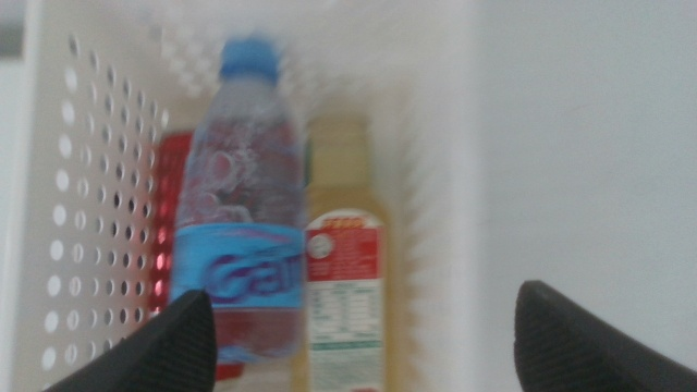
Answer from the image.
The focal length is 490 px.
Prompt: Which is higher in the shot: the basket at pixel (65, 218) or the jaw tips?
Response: the basket at pixel (65, 218)

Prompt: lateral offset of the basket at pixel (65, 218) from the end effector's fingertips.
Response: 12.9 centimeters left

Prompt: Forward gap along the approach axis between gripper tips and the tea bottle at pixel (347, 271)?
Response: 12.5 centimeters

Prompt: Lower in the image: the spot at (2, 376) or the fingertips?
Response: the spot at (2, 376)

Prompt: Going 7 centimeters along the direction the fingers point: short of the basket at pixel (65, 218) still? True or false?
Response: true

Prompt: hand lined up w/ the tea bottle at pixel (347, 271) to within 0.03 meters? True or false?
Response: false

